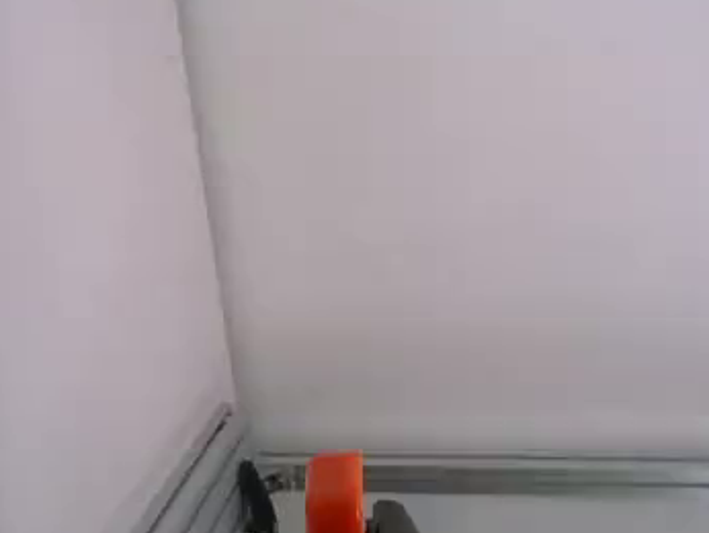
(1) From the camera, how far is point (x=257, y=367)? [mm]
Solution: 1015 mm
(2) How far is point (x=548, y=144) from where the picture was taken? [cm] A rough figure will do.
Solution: 88 cm
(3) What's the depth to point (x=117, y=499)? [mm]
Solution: 720 mm
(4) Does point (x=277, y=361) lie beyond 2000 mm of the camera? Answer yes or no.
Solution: no
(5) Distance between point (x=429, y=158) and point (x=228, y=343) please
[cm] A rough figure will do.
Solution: 34 cm
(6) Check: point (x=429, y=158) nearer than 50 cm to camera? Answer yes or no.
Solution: no
